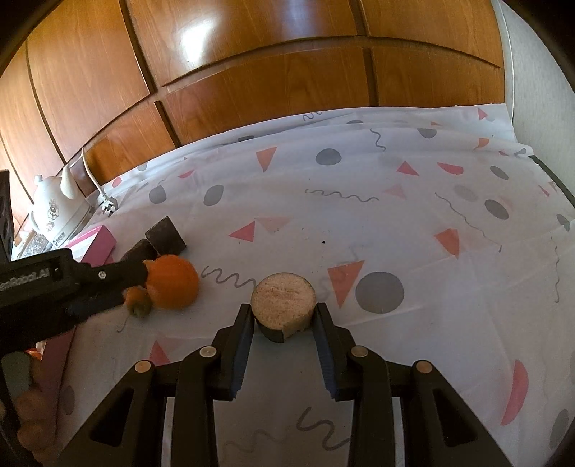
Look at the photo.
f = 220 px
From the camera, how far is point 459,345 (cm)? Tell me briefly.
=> In this image, the depth of point 459,345 is roughly 8.3 cm.
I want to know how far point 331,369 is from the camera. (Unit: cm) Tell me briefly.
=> Point 331,369 appears at a camera distance of 7.2 cm.
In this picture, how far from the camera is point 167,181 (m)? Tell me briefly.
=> Seen from the camera, point 167,181 lies at a depth of 0.260 m.
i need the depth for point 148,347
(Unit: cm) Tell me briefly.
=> Point 148,347 is at a depth of 12.5 cm.
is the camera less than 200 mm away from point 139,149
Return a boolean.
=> false
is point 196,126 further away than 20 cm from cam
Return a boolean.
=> true
